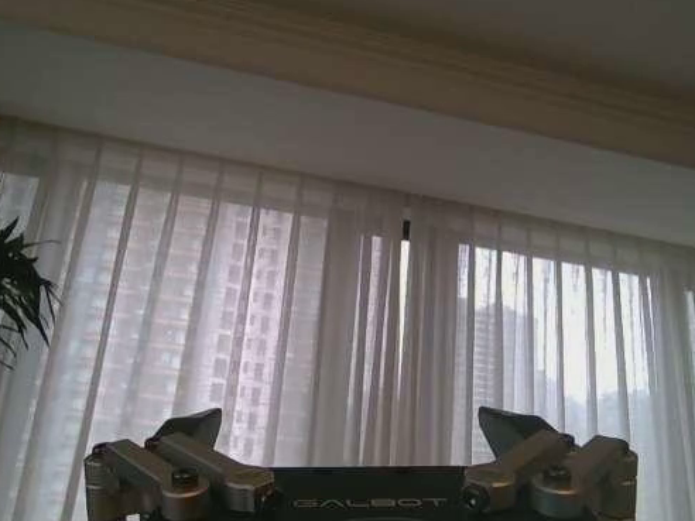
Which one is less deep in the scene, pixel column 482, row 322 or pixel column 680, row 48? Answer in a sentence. In this photo, of pixel column 482, row 322 and pixel column 680, row 48, the one closer to the camera is pixel column 680, row 48.
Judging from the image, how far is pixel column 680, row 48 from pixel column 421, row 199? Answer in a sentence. Measured in 3D, the distance from pixel column 680, row 48 to pixel column 421, row 199 is 4.3 ft.
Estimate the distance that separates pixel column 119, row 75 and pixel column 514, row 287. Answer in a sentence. The estimated distance from pixel column 514, row 287 to pixel column 119, row 75 is 6.9 ft.
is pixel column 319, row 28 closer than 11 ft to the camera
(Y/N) Y
